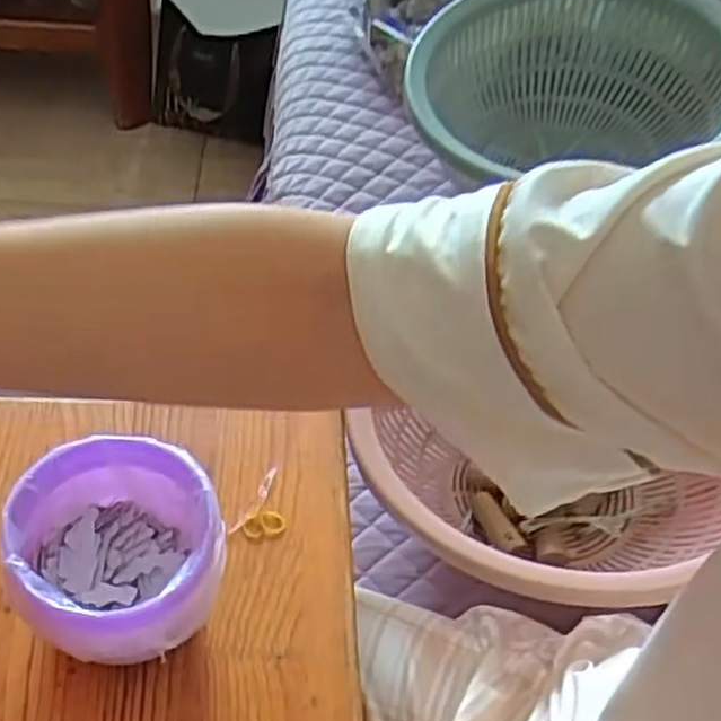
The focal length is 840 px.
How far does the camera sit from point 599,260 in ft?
0.863

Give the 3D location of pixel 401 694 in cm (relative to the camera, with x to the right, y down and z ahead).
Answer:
(2.4, 19.7, 48.6)

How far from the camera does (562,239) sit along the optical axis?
0.264m

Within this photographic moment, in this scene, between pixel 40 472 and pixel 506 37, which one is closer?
pixel 40 472

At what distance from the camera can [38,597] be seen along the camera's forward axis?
370 millimetres

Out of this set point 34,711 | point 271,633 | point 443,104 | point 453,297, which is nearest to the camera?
point 453,297

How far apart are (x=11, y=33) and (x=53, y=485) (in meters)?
1.463

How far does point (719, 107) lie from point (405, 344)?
671 millimetres

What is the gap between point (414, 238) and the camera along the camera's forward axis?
0.291 m

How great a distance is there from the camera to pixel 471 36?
0.876m

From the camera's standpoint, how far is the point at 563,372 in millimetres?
280

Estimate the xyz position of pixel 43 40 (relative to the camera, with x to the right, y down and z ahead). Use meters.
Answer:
(-0.605, -0.596, 1.633)

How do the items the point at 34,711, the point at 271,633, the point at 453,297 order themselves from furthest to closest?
the point at 271,633
the point at 34,711
the point at 453,297

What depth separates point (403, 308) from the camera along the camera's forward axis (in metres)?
0.290

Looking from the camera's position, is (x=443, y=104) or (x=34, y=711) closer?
(x=34, y=711)

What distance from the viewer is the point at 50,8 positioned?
164.2 centimetres

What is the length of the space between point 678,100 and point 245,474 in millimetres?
578

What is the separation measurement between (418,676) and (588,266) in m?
0.313

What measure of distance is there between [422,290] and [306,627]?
0.852 ft

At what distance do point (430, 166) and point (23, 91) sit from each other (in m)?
1.095

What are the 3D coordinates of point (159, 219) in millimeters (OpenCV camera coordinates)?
(-70, -47, 294)

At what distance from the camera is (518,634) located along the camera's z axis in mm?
555

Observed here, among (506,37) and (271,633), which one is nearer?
(271,633)
